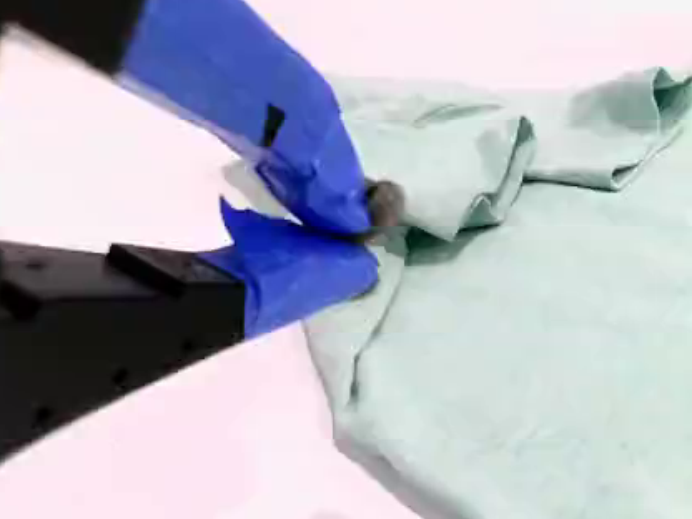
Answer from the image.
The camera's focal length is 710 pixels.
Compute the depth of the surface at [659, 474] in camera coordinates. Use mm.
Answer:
Approx. 143 mm
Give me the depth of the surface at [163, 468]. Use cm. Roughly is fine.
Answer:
Approx. 18 cm
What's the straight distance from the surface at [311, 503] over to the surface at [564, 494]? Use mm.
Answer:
Approx. 55 mm
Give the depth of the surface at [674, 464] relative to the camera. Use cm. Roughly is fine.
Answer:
Approx. 15 cm
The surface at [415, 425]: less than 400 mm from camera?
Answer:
Yes
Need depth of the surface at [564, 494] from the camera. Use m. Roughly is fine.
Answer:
Approx. 0.15 m
